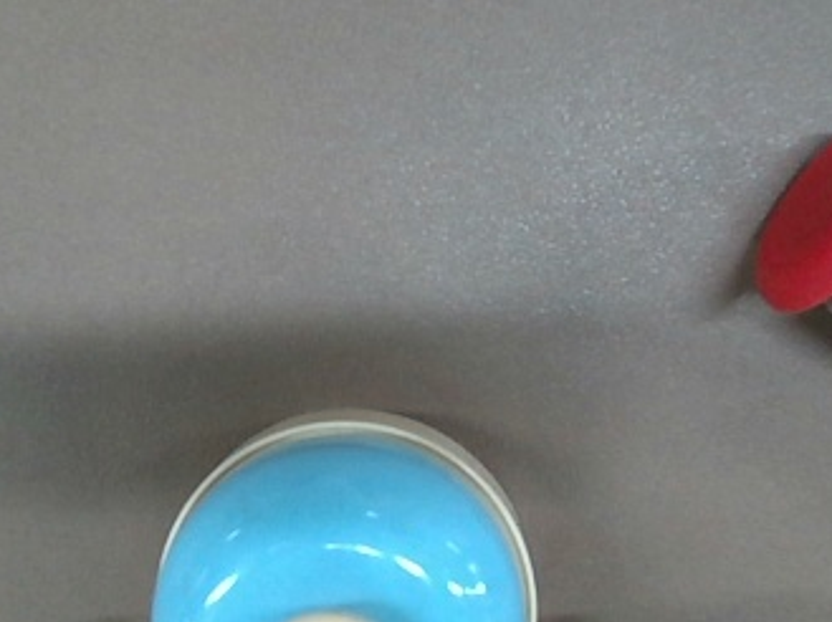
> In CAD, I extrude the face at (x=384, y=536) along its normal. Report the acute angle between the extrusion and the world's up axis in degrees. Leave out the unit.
41
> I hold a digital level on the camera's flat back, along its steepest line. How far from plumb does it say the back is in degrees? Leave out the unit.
88
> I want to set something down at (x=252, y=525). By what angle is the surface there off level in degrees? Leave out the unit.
46
